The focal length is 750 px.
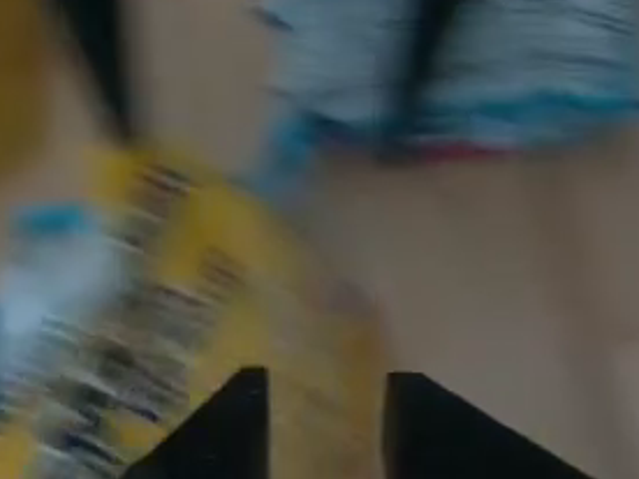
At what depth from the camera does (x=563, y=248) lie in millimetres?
254

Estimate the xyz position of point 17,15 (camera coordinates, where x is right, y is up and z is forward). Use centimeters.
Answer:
(-12.7, 9.4, 31.0)

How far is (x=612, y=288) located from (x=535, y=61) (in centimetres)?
7.6

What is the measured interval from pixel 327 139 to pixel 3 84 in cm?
12.9

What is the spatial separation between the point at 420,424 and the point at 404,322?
16.6 cm

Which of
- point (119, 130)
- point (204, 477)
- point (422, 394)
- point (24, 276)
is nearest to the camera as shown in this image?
point (204, 477)

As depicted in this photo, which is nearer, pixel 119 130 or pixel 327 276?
pixel 119 130

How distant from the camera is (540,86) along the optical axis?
0.760 feet

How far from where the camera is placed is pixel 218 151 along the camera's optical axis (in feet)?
0.956

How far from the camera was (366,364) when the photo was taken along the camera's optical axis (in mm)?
246

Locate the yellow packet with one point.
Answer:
(149, 355)

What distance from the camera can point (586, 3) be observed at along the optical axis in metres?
0.236

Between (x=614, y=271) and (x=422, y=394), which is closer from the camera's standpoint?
(x=422, y=394)

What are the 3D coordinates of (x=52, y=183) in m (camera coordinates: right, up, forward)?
(-0.109, 0.022, 0.299)

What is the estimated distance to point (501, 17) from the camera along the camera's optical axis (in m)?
0.240

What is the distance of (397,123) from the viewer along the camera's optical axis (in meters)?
0.182

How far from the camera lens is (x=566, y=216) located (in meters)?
0.258
